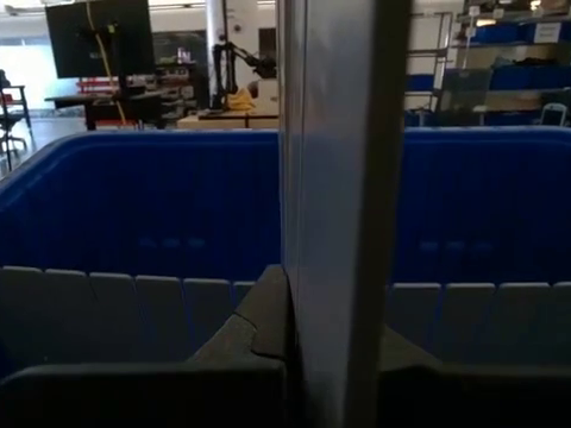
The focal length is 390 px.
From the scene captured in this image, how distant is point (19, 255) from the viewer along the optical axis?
1.014ft

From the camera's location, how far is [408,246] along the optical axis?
1.527ft

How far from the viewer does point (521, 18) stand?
192.32 inches

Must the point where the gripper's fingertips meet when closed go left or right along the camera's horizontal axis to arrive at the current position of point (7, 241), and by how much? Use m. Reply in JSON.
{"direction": "left", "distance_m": 0.230}

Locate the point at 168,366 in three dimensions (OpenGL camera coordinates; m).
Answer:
(-0.011, -0.014, -0.035)

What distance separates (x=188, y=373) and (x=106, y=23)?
2.426 metres

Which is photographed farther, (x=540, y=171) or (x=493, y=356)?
(x=540, y=171)

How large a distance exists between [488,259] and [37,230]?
0.485 m

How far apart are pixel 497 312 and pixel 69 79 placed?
102.65 inches

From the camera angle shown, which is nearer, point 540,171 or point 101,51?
point 540,171

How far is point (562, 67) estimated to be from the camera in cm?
466.3

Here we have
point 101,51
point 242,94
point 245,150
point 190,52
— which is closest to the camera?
point 245,150

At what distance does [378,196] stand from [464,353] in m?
0.267

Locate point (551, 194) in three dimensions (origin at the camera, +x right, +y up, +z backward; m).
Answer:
(0.275, 0.020, -0.419)

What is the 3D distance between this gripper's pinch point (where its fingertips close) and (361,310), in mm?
63

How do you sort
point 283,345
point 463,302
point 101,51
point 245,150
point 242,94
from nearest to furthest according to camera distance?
1. point 283,345
2. point 463,302
3. point 245,150
4. point 101,51
5. point 242,94

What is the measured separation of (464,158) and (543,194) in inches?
3.55

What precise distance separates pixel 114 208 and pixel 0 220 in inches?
5.79

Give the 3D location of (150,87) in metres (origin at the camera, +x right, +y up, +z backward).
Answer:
(-0.849, 0.794, -2.360)

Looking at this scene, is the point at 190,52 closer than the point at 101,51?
No

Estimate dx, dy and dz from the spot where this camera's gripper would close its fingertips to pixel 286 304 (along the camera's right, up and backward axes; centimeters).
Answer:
(-0.2, 0.0, 2.9)

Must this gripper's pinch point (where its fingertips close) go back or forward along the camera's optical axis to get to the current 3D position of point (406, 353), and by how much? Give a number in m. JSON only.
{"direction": "back", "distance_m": 0.047}

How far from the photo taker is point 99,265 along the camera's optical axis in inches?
16.94

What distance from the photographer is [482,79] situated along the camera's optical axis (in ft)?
11.928

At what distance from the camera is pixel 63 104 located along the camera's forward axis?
7.282 ft

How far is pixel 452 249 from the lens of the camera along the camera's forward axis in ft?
1.529

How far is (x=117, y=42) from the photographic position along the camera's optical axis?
2.040 meters
